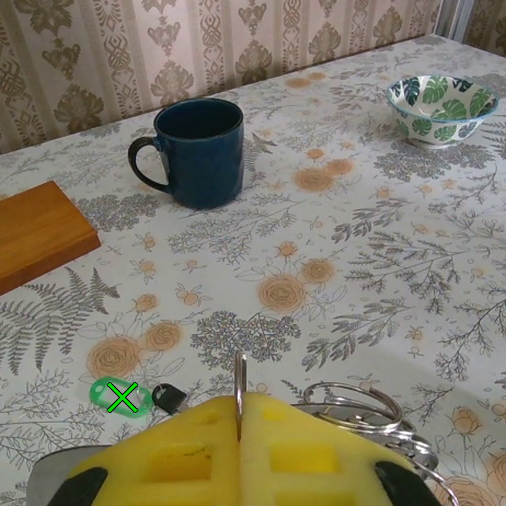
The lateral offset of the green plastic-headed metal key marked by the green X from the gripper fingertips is eight centimetres to the left.
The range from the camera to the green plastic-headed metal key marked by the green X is thirty centimetres.
